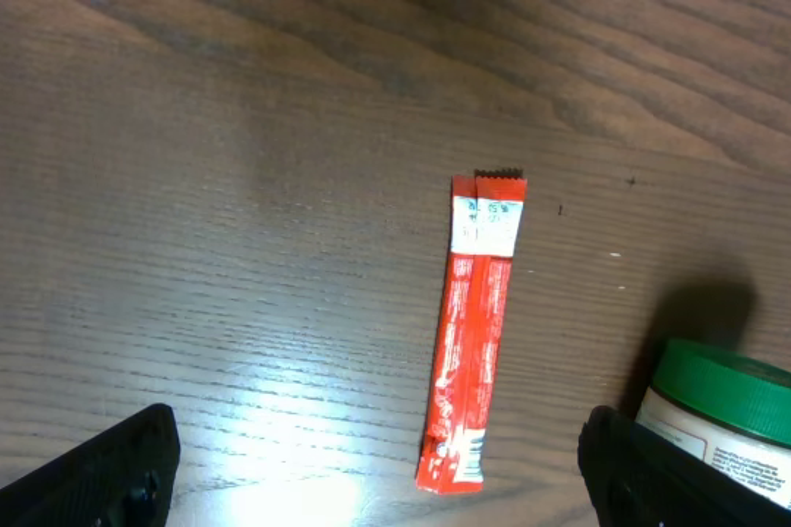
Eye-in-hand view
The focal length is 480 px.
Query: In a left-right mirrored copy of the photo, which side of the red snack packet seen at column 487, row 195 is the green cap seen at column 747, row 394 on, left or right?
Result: Left.
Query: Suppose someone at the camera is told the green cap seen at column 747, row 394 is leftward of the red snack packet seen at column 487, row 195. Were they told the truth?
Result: No.
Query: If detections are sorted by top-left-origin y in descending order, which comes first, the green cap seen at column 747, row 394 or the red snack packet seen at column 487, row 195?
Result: The green cap.
